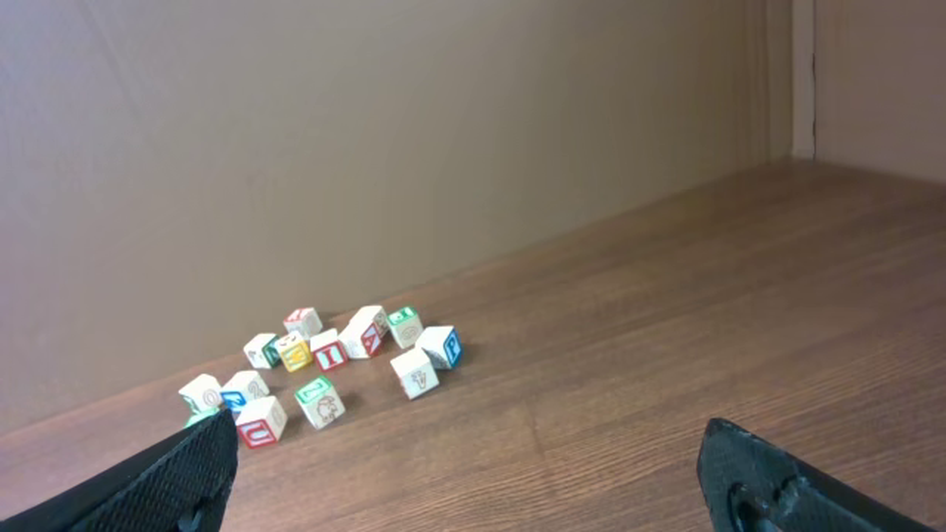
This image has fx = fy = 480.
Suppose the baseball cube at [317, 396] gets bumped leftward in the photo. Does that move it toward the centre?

No

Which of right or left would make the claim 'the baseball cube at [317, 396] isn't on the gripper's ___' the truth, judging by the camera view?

Right

